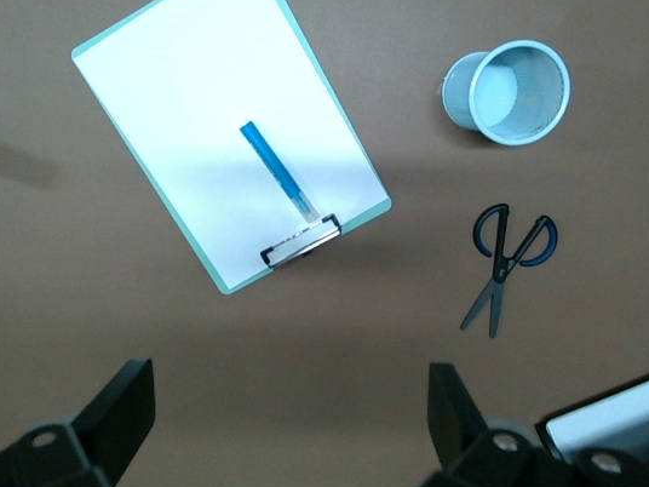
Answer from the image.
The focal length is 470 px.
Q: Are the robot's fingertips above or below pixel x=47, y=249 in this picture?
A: below
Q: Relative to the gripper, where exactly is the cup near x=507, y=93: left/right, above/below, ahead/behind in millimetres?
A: 207 right, 138 up, 350 forward
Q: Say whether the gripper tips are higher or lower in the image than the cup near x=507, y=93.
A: lower
